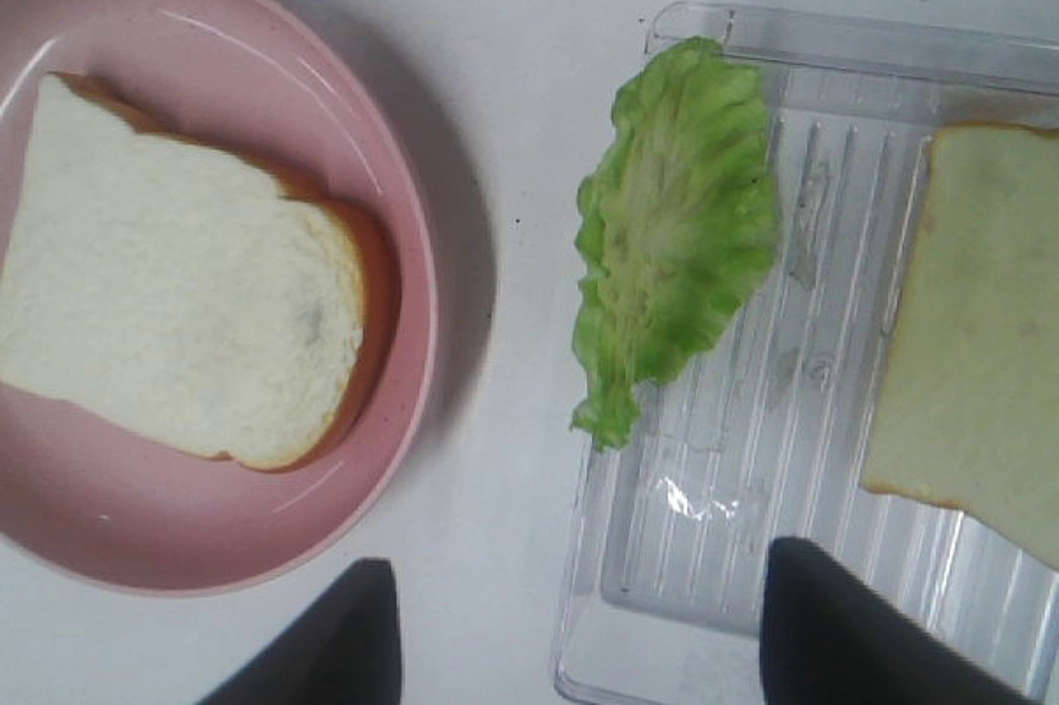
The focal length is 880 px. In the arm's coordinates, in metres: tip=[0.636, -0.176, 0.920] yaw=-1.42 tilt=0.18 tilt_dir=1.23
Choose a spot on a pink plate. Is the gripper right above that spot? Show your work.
Pink plate: pixel (134, 513)
Spot straight below the gripper: (624, 378)
Offset right in the image ~ -0.179 m
Offset up in the image ~ -0.074 m
Image right, in the arm's axes = (cos(yaw), sin(yaw)) = (cos(-1.42), sin(-1.42)) = (0.150, -0.989)
Image up, in the arm's axes = (-sin(yaw), cos(yaw)) = (0.989, 0.150)
Move = offset right * image right + offset up * image up = -0.179 * (0.150, -0.989) + (-0.074) * (0.989, 0.150) = (-0.100, 0.166) m
Goal = tip + move = (0.636, -0.176) + (-0.100, 0.166) = (0.536, -0.010) m
Length of the move = sqrt((-0.100)**2 + 0.166**2) = 0.194 m
Lined up (within 0.02 m)? 0.194 >= 0.02, so no
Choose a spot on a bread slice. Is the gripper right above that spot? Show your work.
Bread slice: pixel (189, 293)
Spot straight below the gripper: (624, 378)
Offset right in the image ~ -0.145 m
Offset up in the image ~ 0.010 m
Image right, in the arm's axes = (cos(yaw), sin(yaw)) = (cos(-1.42), sin(-1.42)) = (0.150, -0.989)
Image up, in the arm's axes = (-sin(yaw), cos(yaw)) = (0.989, 0.150)
Move = offset right * image right + offset up * image up = -0.145 * (0.150, -0.989) + 0.010 * (0.989, 0.150) = (-0.012, 0.145) m
Goal = tip + move = (0.636, -0.176) + (-0.012, 0.145) = (0.624, -0.031) m
Length of the move = sqrt((-0.012)**2 + 0.145**2) = 0.145 m
Lined up (within 0.02 m)? 0.145 >= 0.02, so no
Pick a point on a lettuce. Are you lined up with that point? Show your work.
Lettuce: pixel (679, 208)
Spot straight below the gripper: (624, 378)
Offset right in the image ~ 0.012 m
Offset up in the image ~ 0.041 m
Image right, in the arm's axes = (cos(yaw), sin(yaw)) = (cos(-1.42), sin(-1.42)) = (0.150, -0.989)
Image up, in the arm's axes = (-sin(yaw), cos(yaw)) = (0.989, 0.150)
Move = offset right * image right + offset up * image up = 0.012 * (0.150, -0.989) + 0.041 * (0.989, 0.150) = (0.042, -0.006) m
Goal = tip + move = (0.636, -0.176) + (0.042, -0.006) = (0.678, -0.182) m
Length of the move = sqrt(0.042**2 + (-0.006)**2) = 0.042 m
Lined up (within 0.02 m)? 0.042 >= 0.02, so no
